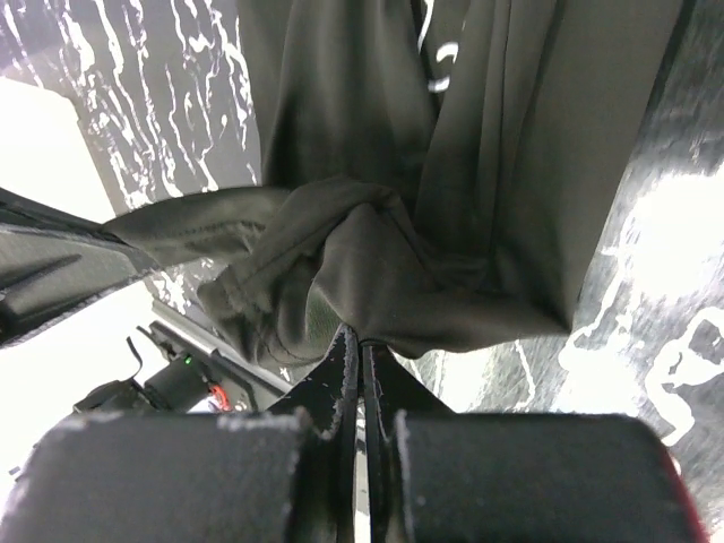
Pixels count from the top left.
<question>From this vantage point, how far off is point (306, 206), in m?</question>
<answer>0.190 m.</answer>
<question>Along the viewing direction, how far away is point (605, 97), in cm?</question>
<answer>16.0 cm.</answer>
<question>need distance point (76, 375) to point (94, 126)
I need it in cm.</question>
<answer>54.1 cm.</answer>
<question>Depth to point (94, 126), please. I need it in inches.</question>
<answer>16.7 in.</answer>
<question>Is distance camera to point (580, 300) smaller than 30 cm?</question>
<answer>Yes.</answer>
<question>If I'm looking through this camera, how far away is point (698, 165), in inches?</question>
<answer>6.2 in.</answer>
